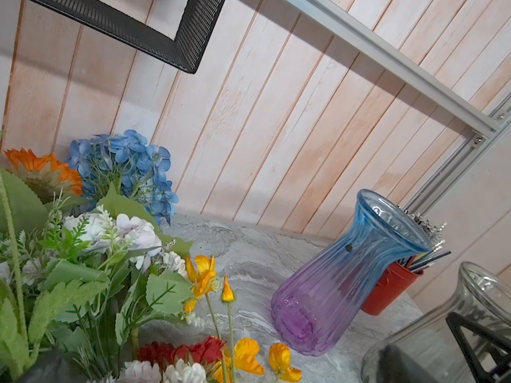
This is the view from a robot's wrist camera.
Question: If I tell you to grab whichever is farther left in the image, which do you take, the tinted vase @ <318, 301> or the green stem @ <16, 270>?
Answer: The green stem.

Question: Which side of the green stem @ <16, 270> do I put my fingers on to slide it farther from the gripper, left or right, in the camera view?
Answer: Right.

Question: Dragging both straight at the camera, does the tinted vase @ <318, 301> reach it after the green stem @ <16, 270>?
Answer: Yes.

